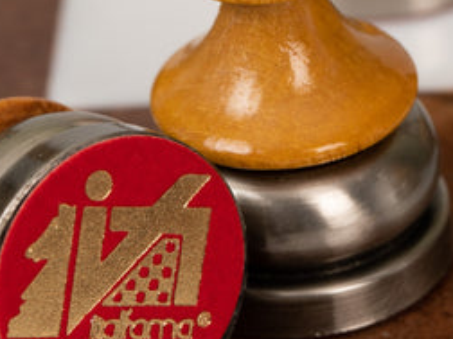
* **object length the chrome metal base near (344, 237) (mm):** 25
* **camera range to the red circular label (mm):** 198
